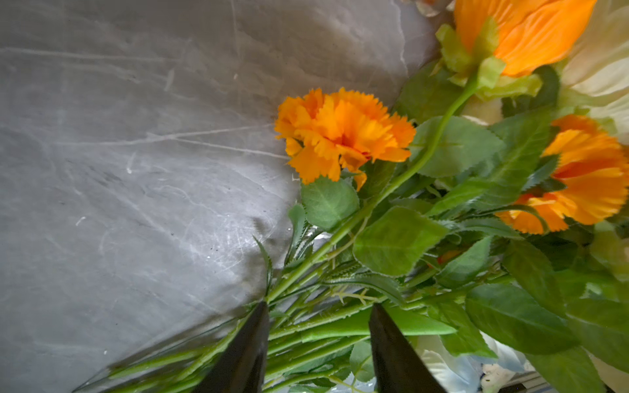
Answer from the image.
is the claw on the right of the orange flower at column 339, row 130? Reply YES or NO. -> NO
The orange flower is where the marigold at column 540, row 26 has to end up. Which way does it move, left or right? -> left
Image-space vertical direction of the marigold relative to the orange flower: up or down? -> up
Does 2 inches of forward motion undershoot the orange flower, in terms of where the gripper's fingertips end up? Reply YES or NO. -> NO
